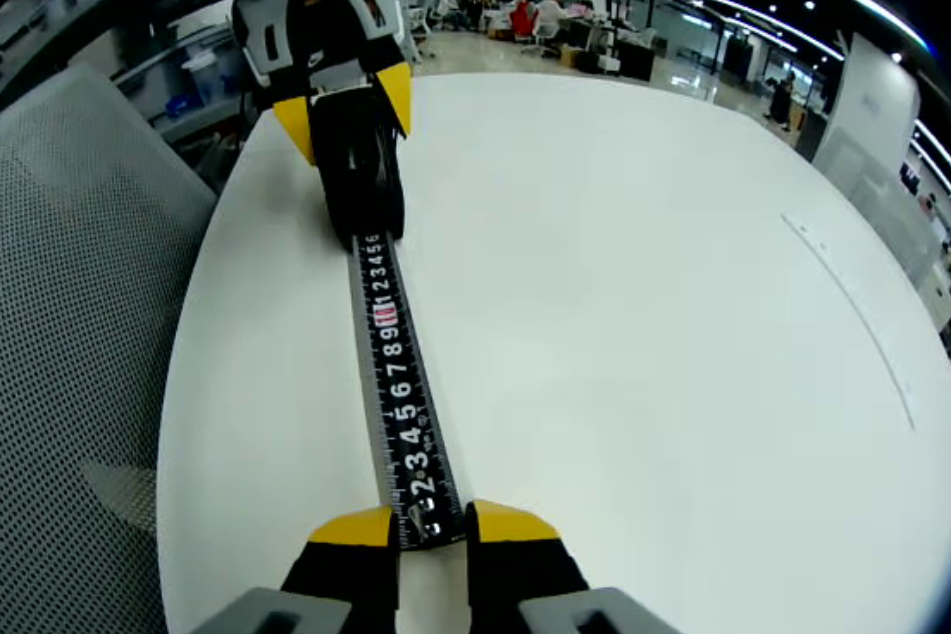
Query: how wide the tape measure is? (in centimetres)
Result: 2.5 centimetres
